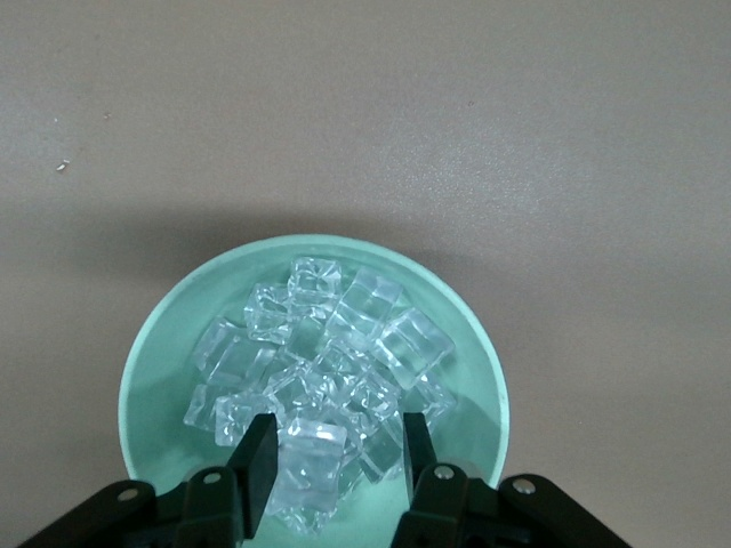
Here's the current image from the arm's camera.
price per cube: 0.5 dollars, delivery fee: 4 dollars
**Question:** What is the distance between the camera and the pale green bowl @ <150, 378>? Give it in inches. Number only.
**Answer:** 6.3

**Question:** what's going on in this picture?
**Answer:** a black two-fingered gripper is over a pale green bowl full of clear, ice-like cubes on a plain greyish-tan surface.

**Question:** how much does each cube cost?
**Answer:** each cube costs 0.5 dollars.

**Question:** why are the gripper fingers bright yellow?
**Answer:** they aren't yellow, the gripper fingers are black.

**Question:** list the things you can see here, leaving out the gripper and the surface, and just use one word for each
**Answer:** bowl, cubes

